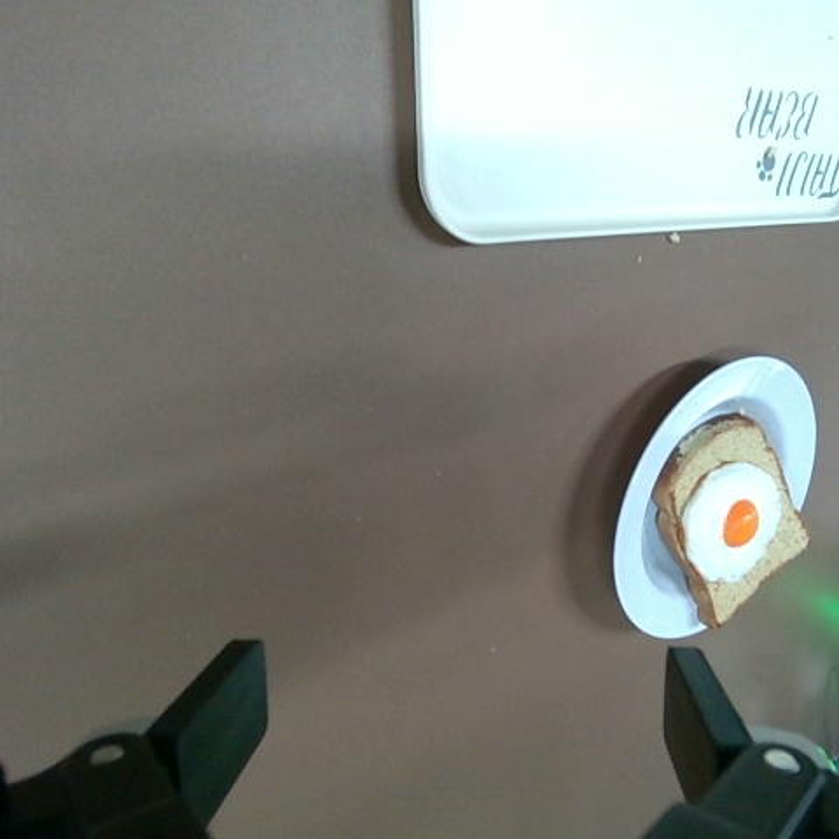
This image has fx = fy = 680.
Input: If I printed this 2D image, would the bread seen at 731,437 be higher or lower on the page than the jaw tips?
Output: Higher.
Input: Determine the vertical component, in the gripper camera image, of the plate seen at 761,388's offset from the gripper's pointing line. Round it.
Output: 0.06 m up.
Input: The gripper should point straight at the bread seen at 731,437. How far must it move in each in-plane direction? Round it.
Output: 0.17 m right, 0.03 m up.
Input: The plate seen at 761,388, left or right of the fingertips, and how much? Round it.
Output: 0.19 m right.
